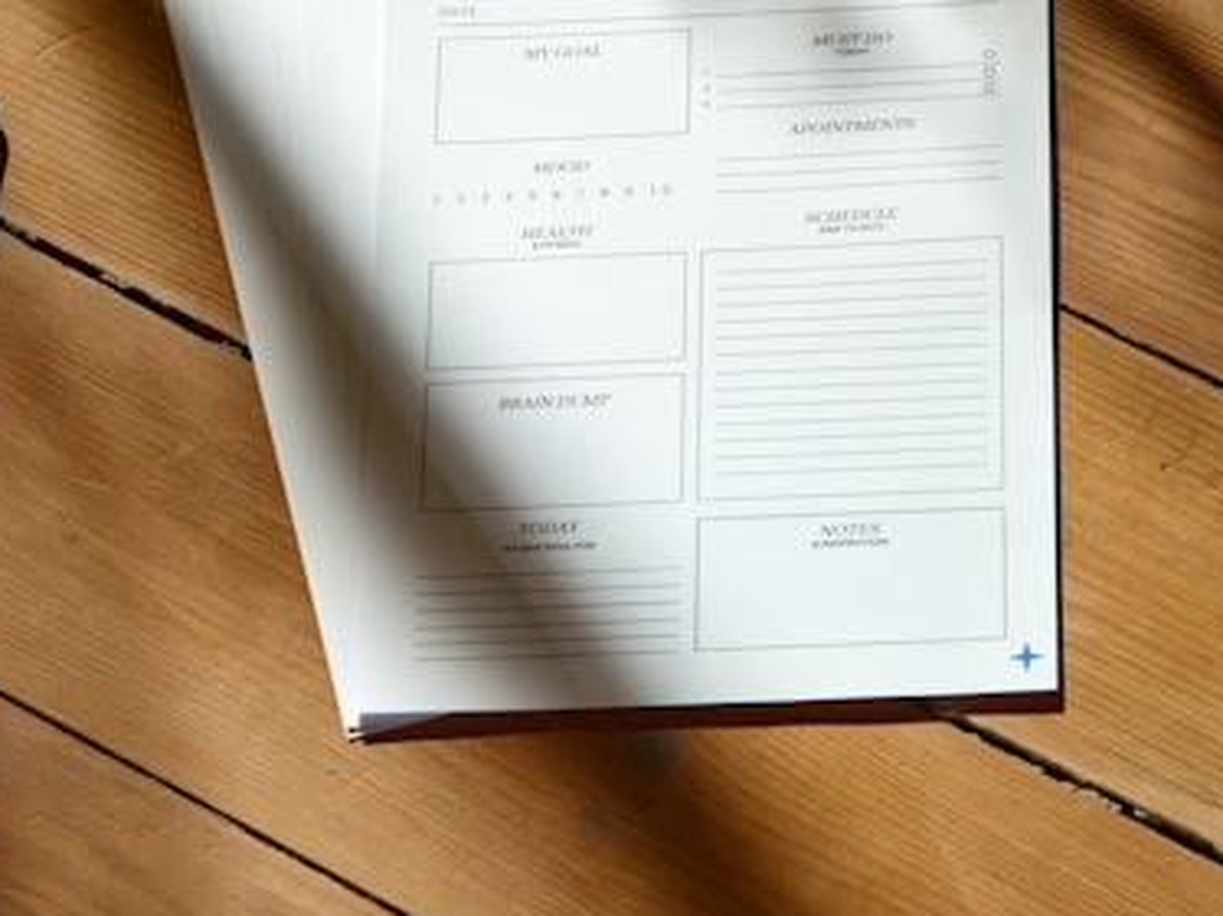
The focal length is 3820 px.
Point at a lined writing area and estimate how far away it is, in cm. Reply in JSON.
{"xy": [855, 371], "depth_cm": 115.8}
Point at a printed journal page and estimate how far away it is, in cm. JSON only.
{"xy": [711, 299], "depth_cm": 116.7}
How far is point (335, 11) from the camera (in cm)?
120.8
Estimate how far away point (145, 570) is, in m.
1.149
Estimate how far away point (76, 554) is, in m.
1.152
